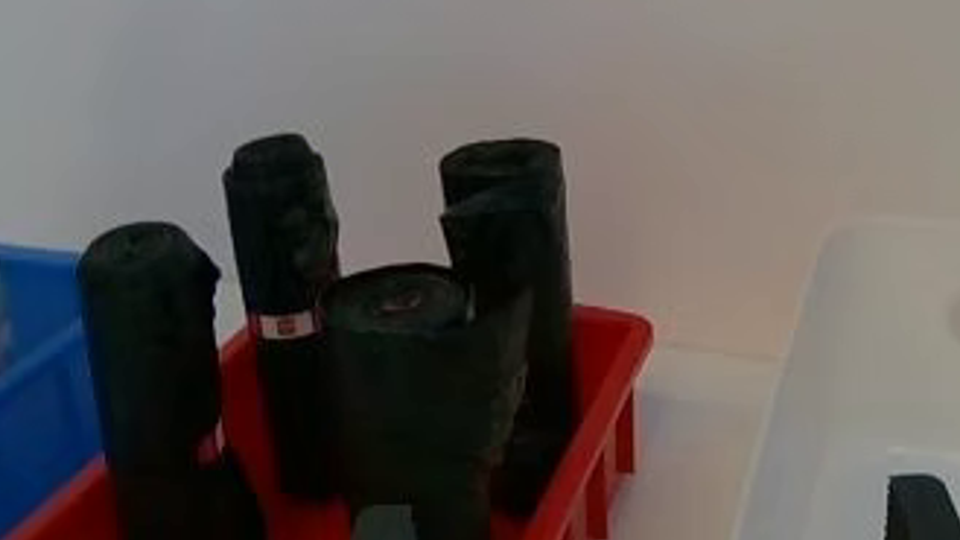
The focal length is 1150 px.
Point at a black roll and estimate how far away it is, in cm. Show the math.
Location: (194, 532)
Endpoints: (107, 449), (219, 430)
Span in pixels = √((219 − 107)² + (449 − 430)²) = 114 px
Physical span ≈ 3.6 cm
Distance = focal length × physical span ÷ span in pixels = 1150 × 3.6 ÷ 114 = 36.3 cm
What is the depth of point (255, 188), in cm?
44.7
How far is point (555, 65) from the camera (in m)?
0.587
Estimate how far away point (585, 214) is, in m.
0.617
